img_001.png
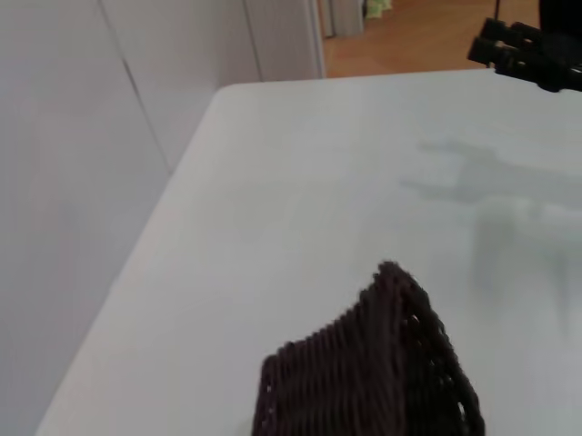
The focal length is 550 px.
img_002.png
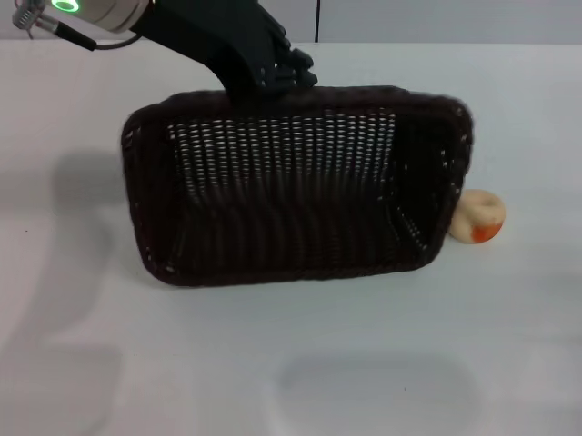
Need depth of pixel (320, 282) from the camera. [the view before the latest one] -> 0.567 meters
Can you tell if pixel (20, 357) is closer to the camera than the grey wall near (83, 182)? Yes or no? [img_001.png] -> Yes
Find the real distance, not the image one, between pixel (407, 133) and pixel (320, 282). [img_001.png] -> 0.258 meters
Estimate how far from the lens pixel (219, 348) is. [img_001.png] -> 0.533 meters
